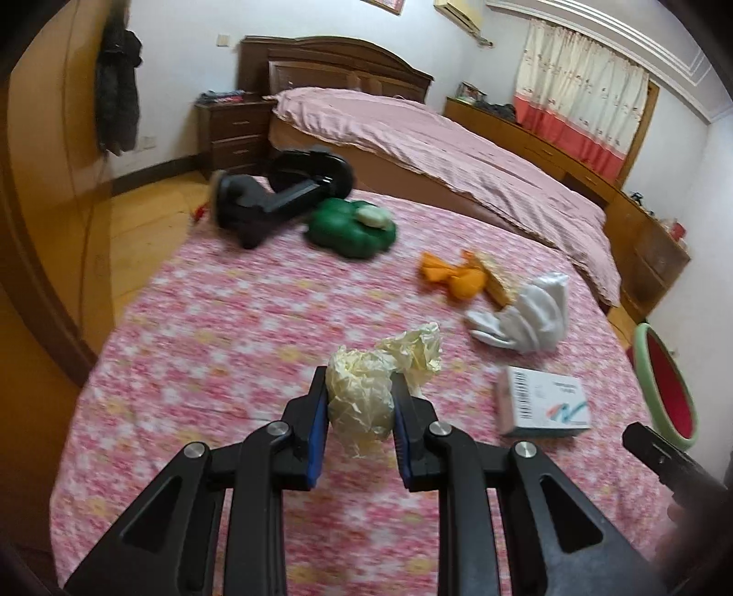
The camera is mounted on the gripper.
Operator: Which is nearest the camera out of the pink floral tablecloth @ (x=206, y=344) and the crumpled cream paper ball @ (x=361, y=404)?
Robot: the crumpled cream paper ball
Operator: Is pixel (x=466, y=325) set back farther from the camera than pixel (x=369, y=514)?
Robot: yes
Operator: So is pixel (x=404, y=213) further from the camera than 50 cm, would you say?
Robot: no
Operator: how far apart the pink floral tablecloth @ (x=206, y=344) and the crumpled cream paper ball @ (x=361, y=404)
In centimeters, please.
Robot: 12.8 cm
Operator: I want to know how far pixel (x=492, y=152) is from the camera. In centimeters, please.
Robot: 152.1 cm
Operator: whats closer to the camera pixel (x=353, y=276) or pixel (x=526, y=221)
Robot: pixel (x=353, y=276)
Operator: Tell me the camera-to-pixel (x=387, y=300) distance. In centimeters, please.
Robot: 23.5 cm
